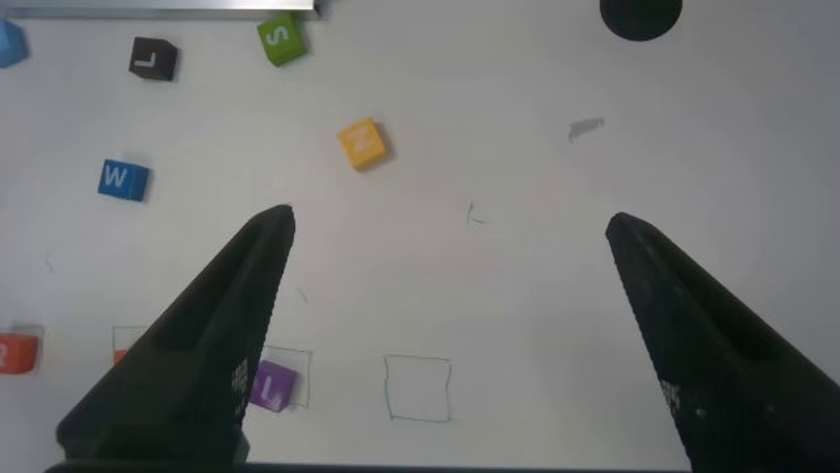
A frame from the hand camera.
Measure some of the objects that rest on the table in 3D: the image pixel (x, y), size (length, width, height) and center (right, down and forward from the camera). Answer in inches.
1. green letter cube: [282, 42]; [1.3, 1.2, 0.7]; [-4.3, -6.2, 13.5] in
2. blue letter cube: [122, 180]; [1.3, 1.1, 0.6]; [-9.6, -1.8, 13.8] in
3. black letter cube: [152, 58]; [1.2, 1.2, 0.7]; [-8.7, -5.8, 13.9] in

